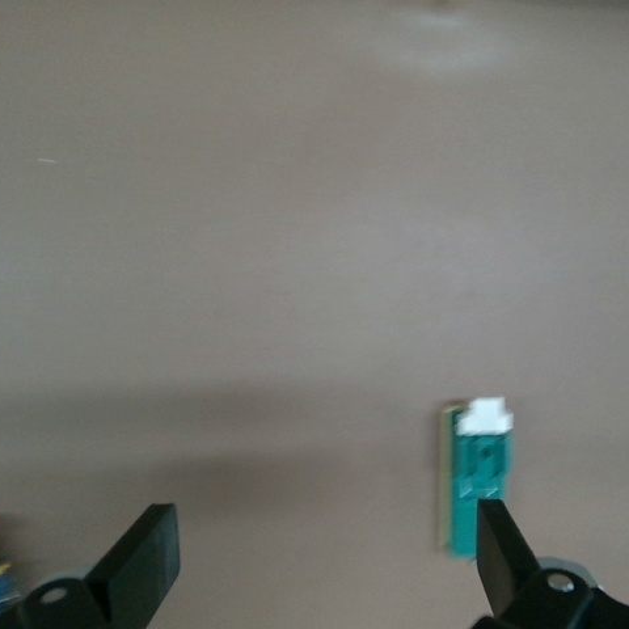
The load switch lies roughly 10 inches from the fingertips.
